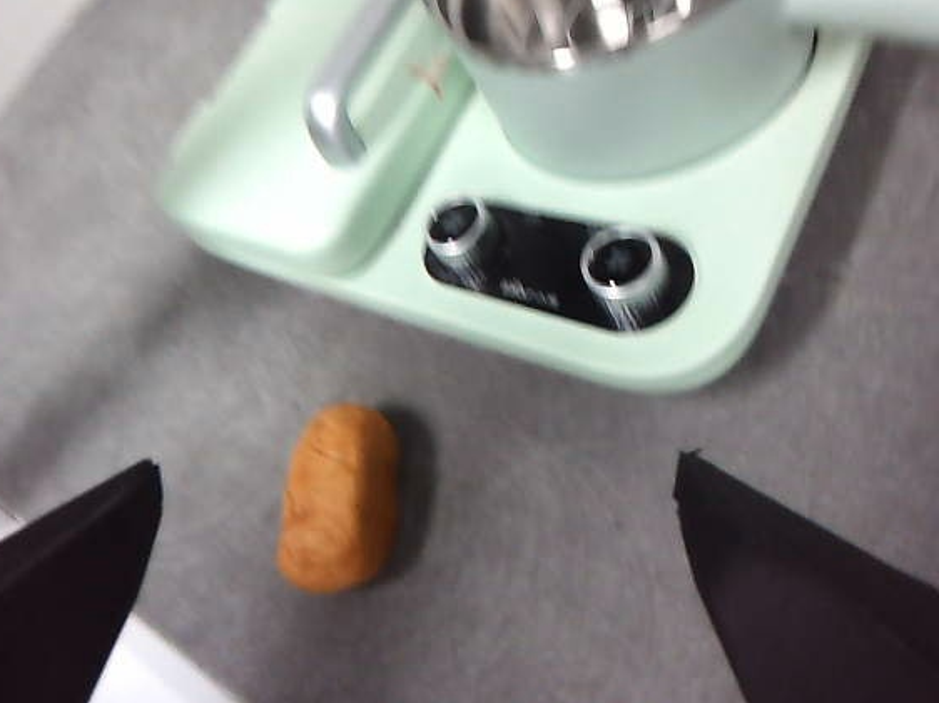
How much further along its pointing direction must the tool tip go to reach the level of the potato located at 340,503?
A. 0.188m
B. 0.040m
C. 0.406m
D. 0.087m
A
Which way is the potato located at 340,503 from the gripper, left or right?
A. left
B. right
A
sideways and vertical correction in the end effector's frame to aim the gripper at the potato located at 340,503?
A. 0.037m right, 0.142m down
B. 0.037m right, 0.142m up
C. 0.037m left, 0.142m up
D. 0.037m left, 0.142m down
D
